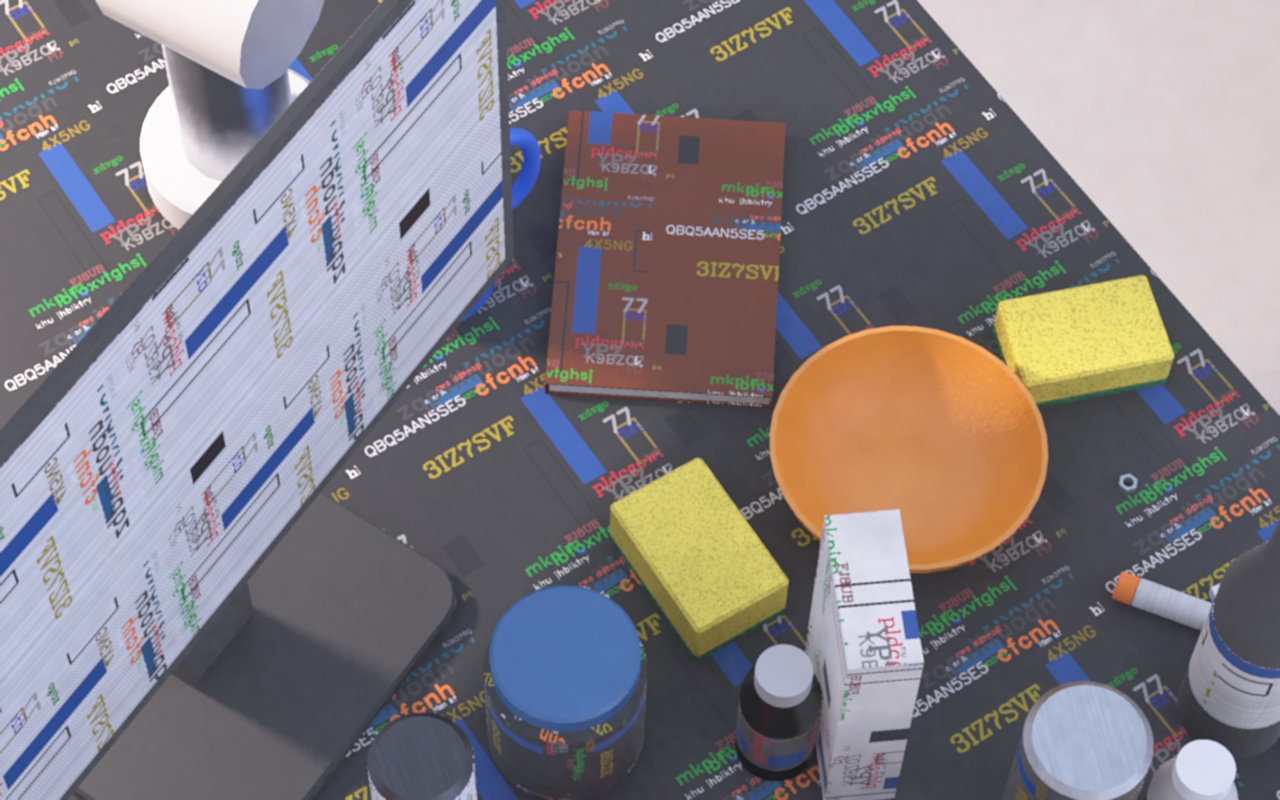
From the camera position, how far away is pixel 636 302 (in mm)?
1874

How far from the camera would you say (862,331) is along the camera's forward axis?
1.826m

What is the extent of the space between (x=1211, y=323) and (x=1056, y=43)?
33.5 cm

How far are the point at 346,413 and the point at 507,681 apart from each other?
17.3 centimetres

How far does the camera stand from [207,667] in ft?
5.758

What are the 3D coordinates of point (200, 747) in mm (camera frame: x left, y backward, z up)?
(237, -1733, -187)

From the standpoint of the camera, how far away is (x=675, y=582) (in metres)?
1.754

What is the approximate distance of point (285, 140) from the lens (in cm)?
146.4

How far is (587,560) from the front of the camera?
1.804m

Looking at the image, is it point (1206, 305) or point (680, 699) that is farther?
point (1206, 305)

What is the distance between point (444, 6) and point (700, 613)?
0.387m

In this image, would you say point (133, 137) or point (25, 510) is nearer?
point (25, 510)

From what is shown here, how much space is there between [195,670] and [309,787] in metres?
0.090

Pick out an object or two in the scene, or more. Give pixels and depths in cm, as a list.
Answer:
- sponge [698,559]: 176.2 cm
- jar [565,693]: 164.9 cm

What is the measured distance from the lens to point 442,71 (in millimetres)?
1582

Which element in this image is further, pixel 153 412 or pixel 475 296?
pixel 475 296

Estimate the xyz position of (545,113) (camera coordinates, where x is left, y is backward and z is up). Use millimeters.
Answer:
(57, -1954, 174)

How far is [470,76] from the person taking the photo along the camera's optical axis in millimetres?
1617
